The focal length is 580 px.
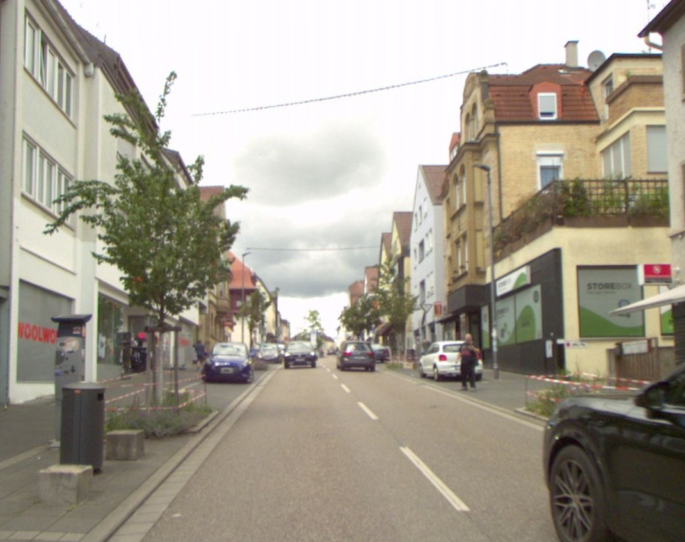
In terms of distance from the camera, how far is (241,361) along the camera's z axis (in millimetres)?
20310

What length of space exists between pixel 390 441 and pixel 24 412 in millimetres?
8309

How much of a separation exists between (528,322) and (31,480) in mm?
20249

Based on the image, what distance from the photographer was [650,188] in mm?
25984

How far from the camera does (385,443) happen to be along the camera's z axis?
29.7 ft

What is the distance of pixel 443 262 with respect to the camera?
4013 cm

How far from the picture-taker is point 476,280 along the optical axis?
29230 mm

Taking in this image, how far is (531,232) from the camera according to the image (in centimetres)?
2354

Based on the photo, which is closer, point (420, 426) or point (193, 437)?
point (193, 437)

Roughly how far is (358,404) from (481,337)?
18304mm

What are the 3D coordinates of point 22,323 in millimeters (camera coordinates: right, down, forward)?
(-7697, 1271, 13341)

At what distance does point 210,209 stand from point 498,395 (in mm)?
10507

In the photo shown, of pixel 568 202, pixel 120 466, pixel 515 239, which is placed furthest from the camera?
pixel 515 239

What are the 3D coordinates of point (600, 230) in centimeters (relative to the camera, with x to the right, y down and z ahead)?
(900, -127, 2175)

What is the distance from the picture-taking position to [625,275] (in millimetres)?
21488

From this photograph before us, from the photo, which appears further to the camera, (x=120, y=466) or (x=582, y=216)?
(x=582, y=216)

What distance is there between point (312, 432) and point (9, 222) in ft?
27.9

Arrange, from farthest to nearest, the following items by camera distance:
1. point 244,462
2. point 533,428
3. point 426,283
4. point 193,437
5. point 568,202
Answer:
1. point 426,283
2. point 568,202
3. point 533,428
4. point 193,437
5. point 244,462

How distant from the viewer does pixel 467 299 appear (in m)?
28.8

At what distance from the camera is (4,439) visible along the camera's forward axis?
8.94 m

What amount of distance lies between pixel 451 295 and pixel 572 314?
15.1 m

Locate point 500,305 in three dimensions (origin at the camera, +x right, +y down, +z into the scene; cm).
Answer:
(699, 172, 2682)

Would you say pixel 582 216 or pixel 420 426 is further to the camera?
pixel 582 216
